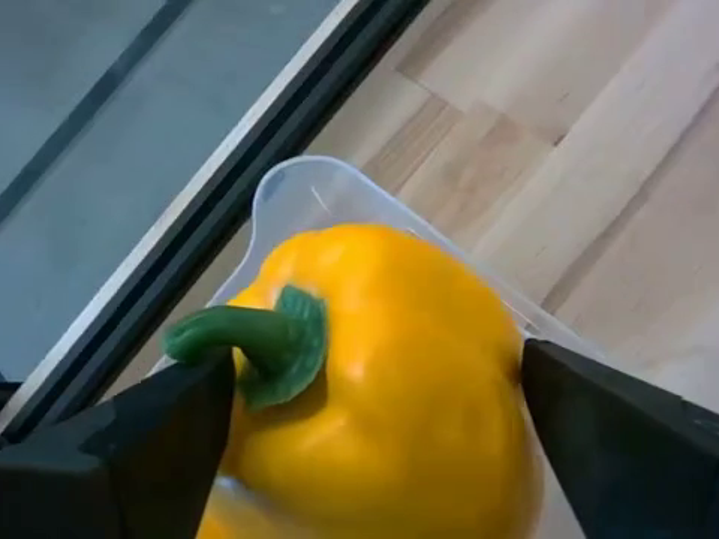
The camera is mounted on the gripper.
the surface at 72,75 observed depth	1339 mm
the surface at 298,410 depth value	88 mm
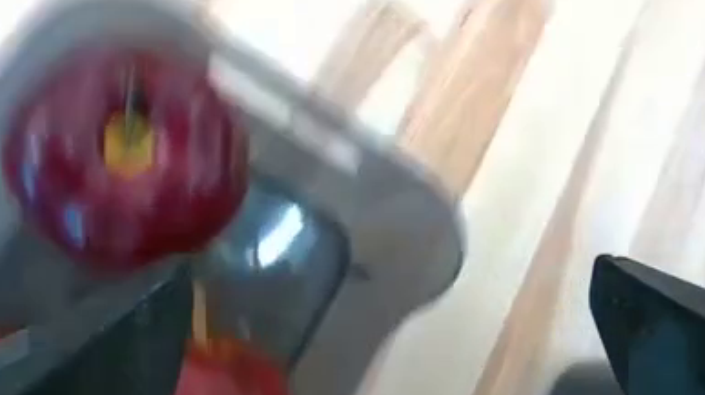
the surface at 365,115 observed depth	262 mm
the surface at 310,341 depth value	248 mm
